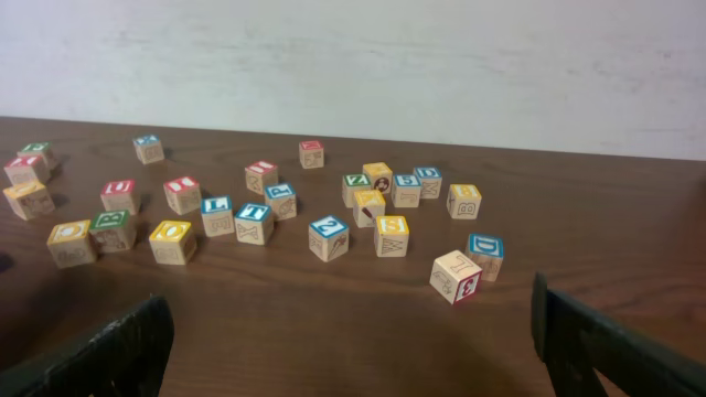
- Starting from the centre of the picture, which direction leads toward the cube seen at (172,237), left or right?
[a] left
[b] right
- [a]
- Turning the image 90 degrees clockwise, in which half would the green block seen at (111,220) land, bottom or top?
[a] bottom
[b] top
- [b]
